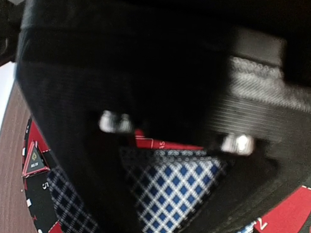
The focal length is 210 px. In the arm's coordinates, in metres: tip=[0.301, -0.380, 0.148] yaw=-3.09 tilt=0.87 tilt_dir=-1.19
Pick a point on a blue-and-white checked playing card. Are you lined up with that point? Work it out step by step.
Blue-and-white checked playing card: pixel (174, 198)
Where the gripper would land if lowered vertically: (163, 226)
Error right in the image ~ 0.020 m
Error up in the image ~ 0.013 m
Image right, in the arm's axes = (cos(yaw), sin(yaw)) = (cos(-3.09), sin(-3.09)) = (-0.999, -0.052)
Image up, in the arm's axes = (-sin(yaw), cos(yaw)) = (0.052, -0.999)
Move = error right * image right + error up * image up = 0.020 * (-0.999, -0.052) + 0.013 * (0.052, -0.999) = (-0.019, -0.014) m
New position = tip + move = (0.301, -0.380) + (-0.019, -0.014) = (0.282, -0.394) m
Distance to move = sqrt((-0.019)**2 + (-0.014)**2) = 0.024 m
Lined up (within 0.02 m)? 0.024 >= 0.02, so no
